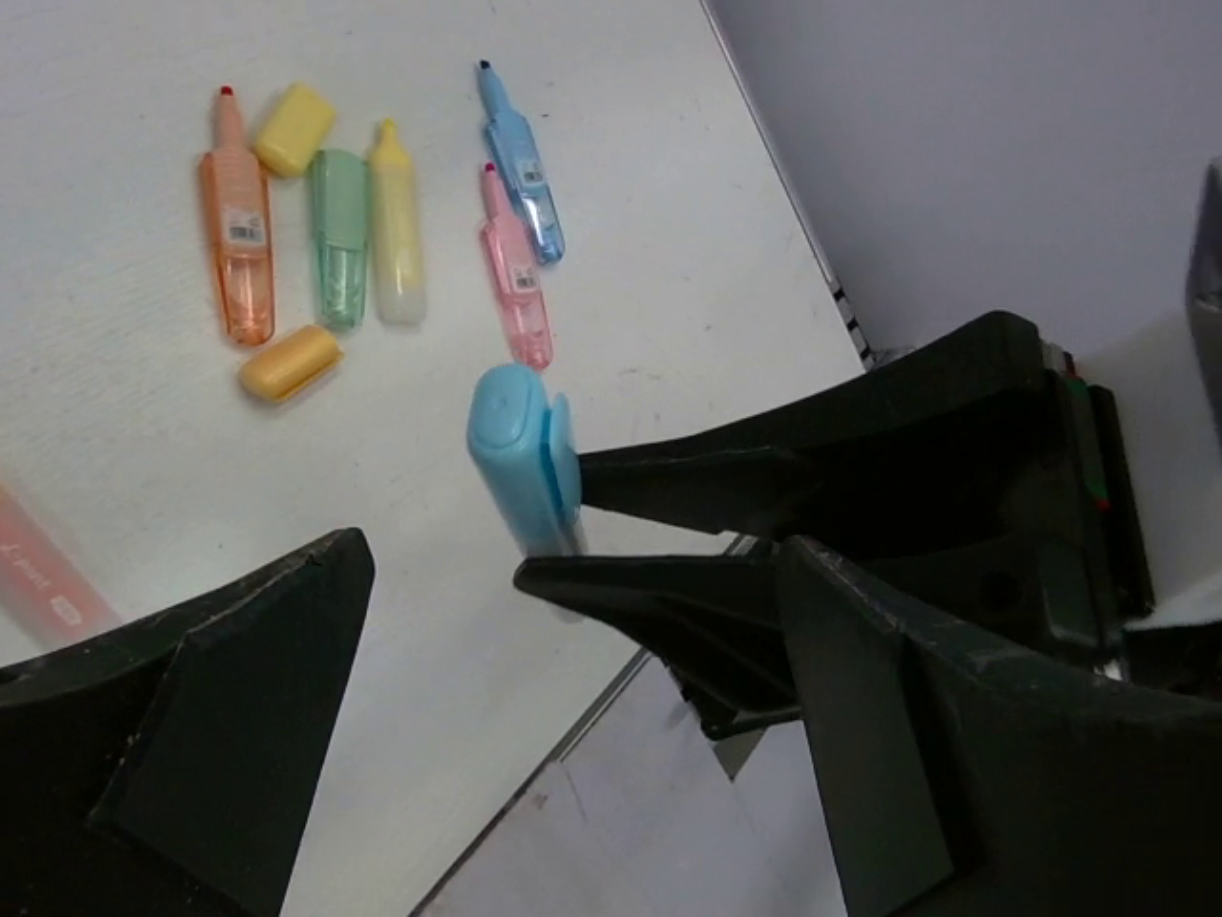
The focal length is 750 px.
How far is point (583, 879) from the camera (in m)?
0.425
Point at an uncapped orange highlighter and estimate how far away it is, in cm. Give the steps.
Pixel: (235, 251)
Edges: (224, 86), (250, 347)
Size in the image = sqrt((250 - 224)^2 + (347 - 86)^2) = 262 px
Actual size: about 11.8 cm
Distance = focal length * actual size / size in the image = 750 * 11.8 / 262 = 33.8 cm
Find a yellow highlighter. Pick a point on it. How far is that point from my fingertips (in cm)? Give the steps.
Where the fingertips would meet: pixel (569, 550), depth: about 14.9 cm
Yellow highlighter: pixel (396, 230), depth: about 37.1 cm
Ahead = object depth - fingertip depth = 37.1 - 14.9 = 22.2 cm
Right of the fingertips: about -9.4 cm
Down from the fingertips: about -13.4 cm
Distance = sqrt(ahead^2 + right^2 + down^2) = sqrt(22.2^2 + (-9.4)^2 + (-13.4)^2) = 27.6 cm
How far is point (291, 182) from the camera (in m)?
0.353
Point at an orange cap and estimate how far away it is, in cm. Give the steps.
Pixel: (293, 365)
Edges: (247, 392), (333, 335)
Size in the image = sqrt((333 - 247)^2 + (392 - 335)^2) = 103 px
Actual size: about 4.5 cm
Distance = focal length * actual size / size in the image = 750 * 4.5 / 103 = 32.8 cm
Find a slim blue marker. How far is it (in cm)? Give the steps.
Pixel: (520, 161)
Edges: (479, 64), (558, 261)
Size in the image = sqrt((558 - 479)^2 + (261 - 64)^2) = 212 px
Actual size: about 11.7 cm
Distance = focal length * actual size / size in the image = 750 * 11.7 / 212 = 41.4 cm
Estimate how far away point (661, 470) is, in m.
0.189
